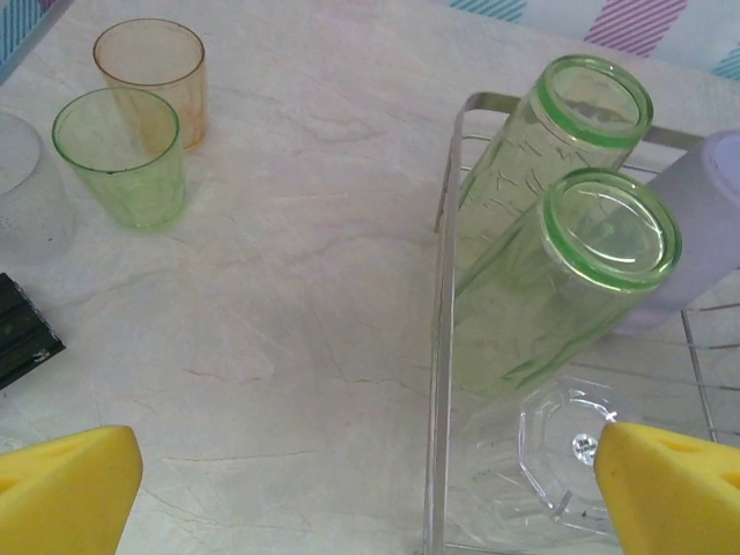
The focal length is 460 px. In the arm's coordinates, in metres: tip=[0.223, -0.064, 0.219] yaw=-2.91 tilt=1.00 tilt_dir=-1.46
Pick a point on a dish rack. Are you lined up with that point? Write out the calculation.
Dish rack: pixel (715, 315)
Where the gripper would land if lowered straight down: (301, 514)
Gap right in the image ≈ 0.338 m
Gap up in the image ≈ 0.149 m
Image right, in the arm's axes = (cos(yaw), sin(yaw)) = (cos(-2.91), sin(-2.91)) = (-0.973, -0.230)
Image up, in the arm's axes = (-sin(yaw), cos(yaw)) = (0.230, -0.973)
Move = gap right × image right + gap up × image up = 0.338 × (-0.973, -0.230) + 0.149 × (0.230, -0.973) = (-0.295, -0.223) m
Goal = tip + move = (0.223, -0.064) + (-0.295, -0.223) = (-0.072, -0.287) m
Length of the move = √((-0.295)² + (-0.223)²) = 0.370 m
Lined up (within 0.02 m)? 0.370 ≥ 0.02, so no
